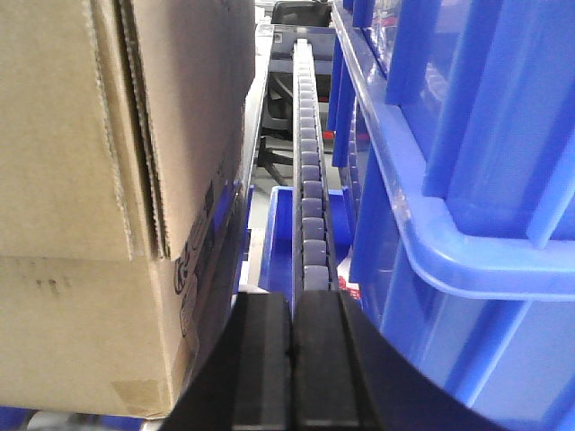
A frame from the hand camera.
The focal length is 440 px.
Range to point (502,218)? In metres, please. approx. 0.167 m
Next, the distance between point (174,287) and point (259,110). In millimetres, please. approx. 452 mm
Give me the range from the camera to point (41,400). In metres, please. approx. 0.262 m
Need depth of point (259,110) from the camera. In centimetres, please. approx. 64.7 cm
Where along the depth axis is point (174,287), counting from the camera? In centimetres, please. approx. 23.1 cm
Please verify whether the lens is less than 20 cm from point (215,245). no
